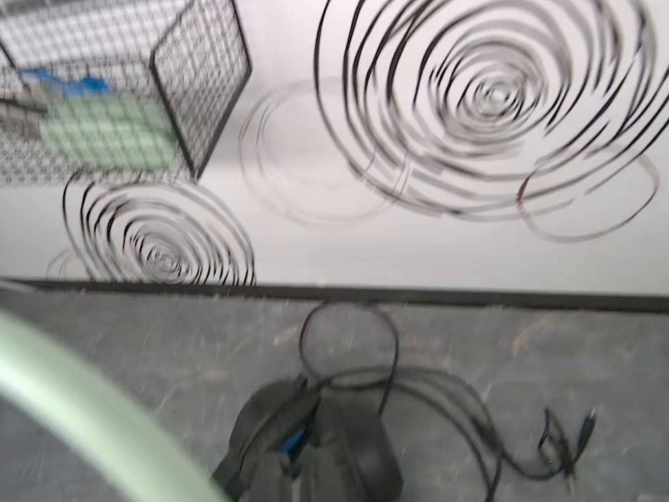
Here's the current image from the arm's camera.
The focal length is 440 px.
Prompt: Can you tell me whether the surface at column 169, row 234 or the surface at column 505, row 468 is closer to the camera?
Response: The surface at column 505, row 468 is nearer the lens.

Prompt: how far apart the surface at column 276, row 302 and the surface at column 242, row 313
Response: Around 4.8 centimeters, point to point.

Prompt: Estimate the real-world distance between the surface at column 196, row 360 and the surface at column 457, row 286.
Response: approx 35.1 centimeters

Prompt: distance from the surface at column 169, row 234 to the surface at column 505, row 468?
Response: Close to 50.0 centimeters.

Prompt: Which one is deeper in the image, the surface at column 276, row 302 or the surface at column 621, row 76?
Response: The surface at column 276, row 302, by depth.

Prompt: i need the depth for the surface at column 457, row 286
Response: Roughly 58.9 centimeters.

